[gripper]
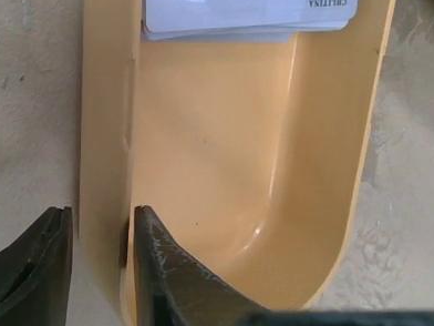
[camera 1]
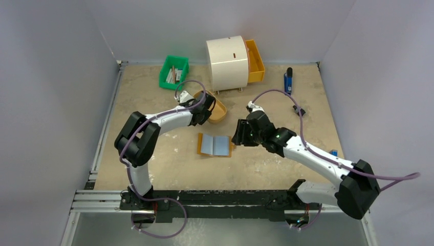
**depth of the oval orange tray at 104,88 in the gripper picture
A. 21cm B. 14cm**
B. 14cm

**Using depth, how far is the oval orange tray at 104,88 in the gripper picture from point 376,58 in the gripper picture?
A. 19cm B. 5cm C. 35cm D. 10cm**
D. 10cm

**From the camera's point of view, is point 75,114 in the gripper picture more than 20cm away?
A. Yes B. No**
B. No

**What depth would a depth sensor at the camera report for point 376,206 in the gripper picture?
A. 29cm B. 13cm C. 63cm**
A. 29cm

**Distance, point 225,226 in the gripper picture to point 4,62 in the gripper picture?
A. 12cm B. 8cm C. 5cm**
A. 12cm

